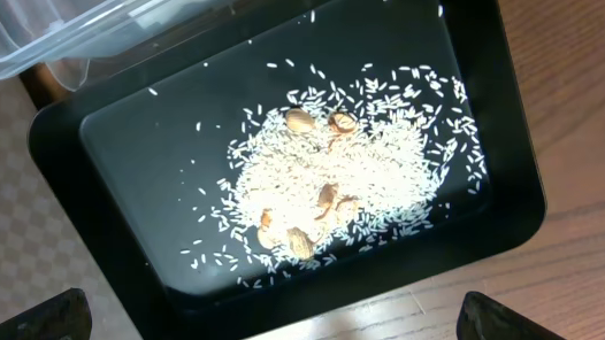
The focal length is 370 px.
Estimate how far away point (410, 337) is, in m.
0.295
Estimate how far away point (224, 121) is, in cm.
24.8
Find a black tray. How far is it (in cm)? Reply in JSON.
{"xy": [115, 138], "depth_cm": 25.5}
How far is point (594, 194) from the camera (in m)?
0.255
